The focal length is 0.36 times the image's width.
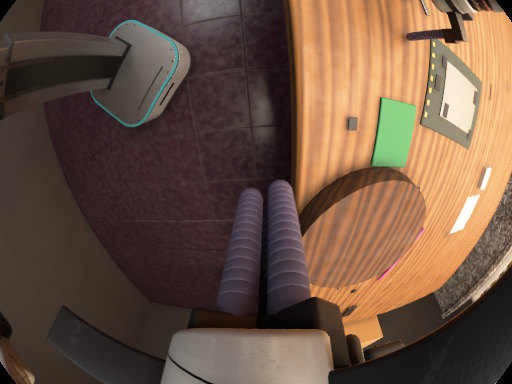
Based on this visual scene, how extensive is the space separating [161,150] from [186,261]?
1.161 meters

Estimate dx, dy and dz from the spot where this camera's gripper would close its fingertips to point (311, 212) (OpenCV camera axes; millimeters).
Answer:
(97, 36, 202)

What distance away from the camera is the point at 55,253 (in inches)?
38.64

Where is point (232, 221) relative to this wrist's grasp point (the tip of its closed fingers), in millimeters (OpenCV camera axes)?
(-190, 223, 1260)

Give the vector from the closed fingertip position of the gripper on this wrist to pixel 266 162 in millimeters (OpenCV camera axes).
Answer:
(56, -187, 1003)

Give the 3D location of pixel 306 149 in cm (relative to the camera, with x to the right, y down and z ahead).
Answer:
(9.0, -7.6, 31.7)

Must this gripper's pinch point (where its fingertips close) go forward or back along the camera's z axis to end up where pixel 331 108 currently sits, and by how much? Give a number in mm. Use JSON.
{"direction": "forward", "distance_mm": 135}

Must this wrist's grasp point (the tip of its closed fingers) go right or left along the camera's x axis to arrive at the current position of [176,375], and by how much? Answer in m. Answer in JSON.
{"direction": "left", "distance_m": 0.028}

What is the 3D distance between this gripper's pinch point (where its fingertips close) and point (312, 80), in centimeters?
23.0

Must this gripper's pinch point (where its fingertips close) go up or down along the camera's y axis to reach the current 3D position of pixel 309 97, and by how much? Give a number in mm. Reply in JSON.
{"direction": "up", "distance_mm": 158}

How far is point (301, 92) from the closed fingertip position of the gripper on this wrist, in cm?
21.8

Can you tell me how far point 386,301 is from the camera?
2.385ft

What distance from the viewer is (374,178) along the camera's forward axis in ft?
0.946

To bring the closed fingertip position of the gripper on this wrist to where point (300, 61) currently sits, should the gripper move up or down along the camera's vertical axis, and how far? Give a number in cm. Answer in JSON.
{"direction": "up", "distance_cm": 21.1}

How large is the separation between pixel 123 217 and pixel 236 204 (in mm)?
1134

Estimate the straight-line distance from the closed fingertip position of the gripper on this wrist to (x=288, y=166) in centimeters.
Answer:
104.5

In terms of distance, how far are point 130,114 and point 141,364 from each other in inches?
40.15

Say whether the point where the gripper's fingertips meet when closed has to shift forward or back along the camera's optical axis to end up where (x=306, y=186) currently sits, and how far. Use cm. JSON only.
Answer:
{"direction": "forward", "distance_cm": 21.6}

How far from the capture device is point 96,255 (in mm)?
1583

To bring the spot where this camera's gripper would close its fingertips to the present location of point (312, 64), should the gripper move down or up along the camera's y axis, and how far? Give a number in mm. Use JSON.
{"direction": "up", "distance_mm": 207}
